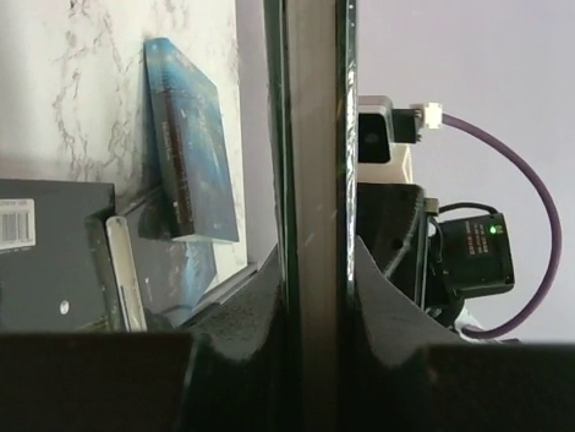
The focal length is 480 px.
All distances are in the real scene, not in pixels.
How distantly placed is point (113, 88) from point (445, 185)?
22.45 inches

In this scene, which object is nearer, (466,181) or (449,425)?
(449,425)

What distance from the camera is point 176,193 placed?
48.8 cm

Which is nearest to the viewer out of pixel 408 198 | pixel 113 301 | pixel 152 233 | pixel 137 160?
pixel 408 198

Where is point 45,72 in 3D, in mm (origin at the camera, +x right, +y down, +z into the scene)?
(-187, -111, 379)

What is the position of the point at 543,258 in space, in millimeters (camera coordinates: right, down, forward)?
(440, 74, 794)

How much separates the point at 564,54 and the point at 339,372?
2.775ft

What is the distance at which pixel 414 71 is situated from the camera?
0.798 meters

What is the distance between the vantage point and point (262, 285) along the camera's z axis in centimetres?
10.7

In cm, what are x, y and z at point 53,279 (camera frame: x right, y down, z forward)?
(-16.8, 4.5, 36.0)

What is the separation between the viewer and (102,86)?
1.473 ft

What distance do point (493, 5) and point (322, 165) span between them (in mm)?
835

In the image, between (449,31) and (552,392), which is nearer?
(552,392)

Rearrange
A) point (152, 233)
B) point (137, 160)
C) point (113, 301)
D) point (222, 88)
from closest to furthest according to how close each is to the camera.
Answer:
1. point (113, 301)
2. point (152, 233)
3. point (137, 160)
4. point (222, 88)

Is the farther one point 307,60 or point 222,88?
point 222,88

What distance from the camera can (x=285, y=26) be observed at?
0.070 meters

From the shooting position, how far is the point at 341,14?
0.068 m

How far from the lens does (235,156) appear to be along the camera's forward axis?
80.5 centimetres

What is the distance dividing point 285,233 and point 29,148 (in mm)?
342

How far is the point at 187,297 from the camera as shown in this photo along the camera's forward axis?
54.8cm

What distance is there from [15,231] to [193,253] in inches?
10.09

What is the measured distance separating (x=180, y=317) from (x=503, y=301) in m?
0.571

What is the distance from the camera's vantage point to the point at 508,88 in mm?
771
